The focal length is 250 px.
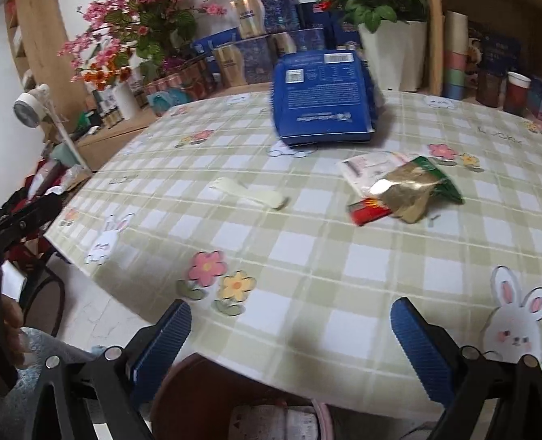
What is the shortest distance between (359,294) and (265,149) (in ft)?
0.819

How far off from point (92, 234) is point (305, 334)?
36.1 cm

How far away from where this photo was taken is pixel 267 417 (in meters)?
0.367

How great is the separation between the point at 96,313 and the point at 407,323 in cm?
116.9

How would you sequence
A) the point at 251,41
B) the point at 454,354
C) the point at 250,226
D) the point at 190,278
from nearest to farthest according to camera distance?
1. the point at 454,354
2. the point at 190,278
3. the point at 250,226
4. the point at 251,41

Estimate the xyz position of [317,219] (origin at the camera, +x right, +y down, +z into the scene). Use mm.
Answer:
(44, -1, 233)

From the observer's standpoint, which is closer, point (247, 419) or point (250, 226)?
point (250, 226)

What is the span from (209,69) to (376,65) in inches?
24.23

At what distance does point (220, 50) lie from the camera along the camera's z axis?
717 mm

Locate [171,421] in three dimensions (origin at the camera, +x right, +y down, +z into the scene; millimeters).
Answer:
(-163, 306, 267)

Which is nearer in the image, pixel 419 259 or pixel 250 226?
pixel 419 259

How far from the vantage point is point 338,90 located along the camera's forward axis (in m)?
0.290

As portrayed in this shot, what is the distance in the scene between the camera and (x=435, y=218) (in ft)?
0.649

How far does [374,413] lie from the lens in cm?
11.0

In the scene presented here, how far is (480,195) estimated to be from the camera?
0.200 meters

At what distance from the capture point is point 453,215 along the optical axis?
19.4 centimetres

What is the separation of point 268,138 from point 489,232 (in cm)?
32.4

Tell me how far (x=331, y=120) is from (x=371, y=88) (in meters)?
0.082

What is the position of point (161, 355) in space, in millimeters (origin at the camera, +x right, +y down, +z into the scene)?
(-42, 50, 78)

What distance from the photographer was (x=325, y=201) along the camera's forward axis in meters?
0.247

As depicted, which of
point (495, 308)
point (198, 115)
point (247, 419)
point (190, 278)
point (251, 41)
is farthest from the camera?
point (251, 41)

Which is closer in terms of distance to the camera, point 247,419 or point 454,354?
point 454,354

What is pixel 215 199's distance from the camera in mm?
295
